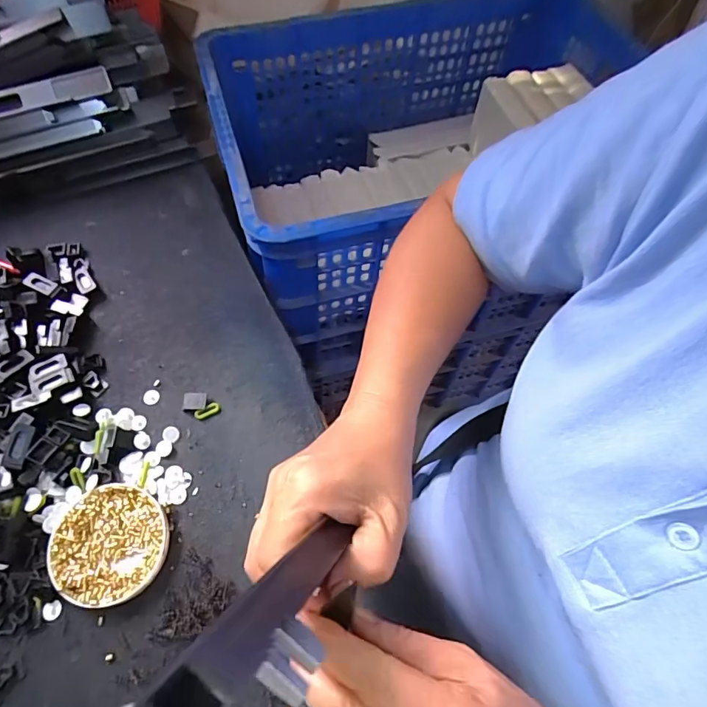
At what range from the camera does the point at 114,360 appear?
37.6cm

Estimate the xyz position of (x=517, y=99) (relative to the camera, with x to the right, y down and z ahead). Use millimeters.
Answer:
(205, -321, 632)

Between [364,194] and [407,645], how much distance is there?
626 millimetres

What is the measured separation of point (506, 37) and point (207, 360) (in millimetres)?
622

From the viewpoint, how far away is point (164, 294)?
1.351ft

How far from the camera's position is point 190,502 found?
0.32 meters

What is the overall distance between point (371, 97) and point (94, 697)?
0.74m

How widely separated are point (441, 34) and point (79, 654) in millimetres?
766

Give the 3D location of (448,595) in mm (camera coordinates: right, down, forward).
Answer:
(67, 174, 333)

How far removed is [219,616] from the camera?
0.921 feet

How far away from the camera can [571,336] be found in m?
0.26

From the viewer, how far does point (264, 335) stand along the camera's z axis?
39.0 cm

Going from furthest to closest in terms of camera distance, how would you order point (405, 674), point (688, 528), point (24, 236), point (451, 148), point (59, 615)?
point (451, 148), point (24, 236), point (59, 615), point (688, 528), point (405, 674)

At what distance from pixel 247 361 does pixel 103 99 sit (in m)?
0.31

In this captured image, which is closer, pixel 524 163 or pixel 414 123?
pixel 524 163

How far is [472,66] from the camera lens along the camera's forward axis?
0.71 metres

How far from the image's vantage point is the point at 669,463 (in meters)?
0.20

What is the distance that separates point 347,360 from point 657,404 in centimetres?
43.8

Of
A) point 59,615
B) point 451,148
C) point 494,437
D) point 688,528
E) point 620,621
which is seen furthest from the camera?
point 451,148

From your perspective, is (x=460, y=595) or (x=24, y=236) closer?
(x=460, y=595)

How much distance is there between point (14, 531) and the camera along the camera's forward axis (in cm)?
29.0

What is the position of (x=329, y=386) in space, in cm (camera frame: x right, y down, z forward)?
(-3.9, 5.2, 71.7)

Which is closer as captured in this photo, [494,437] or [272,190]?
[494,437]
